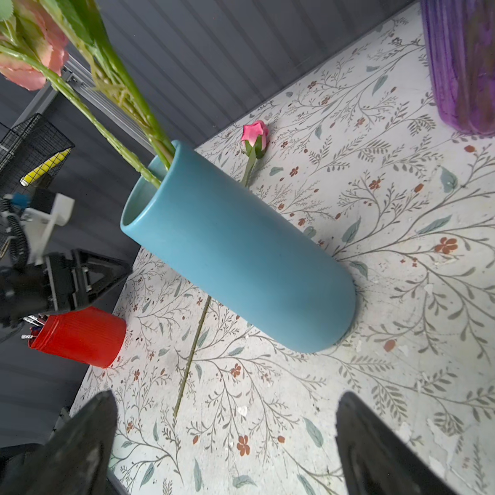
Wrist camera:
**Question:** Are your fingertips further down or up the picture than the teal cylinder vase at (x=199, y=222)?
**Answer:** Down.

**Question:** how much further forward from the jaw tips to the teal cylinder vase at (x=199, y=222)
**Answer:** 0.105 m.

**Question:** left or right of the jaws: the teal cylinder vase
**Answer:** Left.

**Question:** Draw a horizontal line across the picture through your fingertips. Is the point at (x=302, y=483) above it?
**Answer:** No.

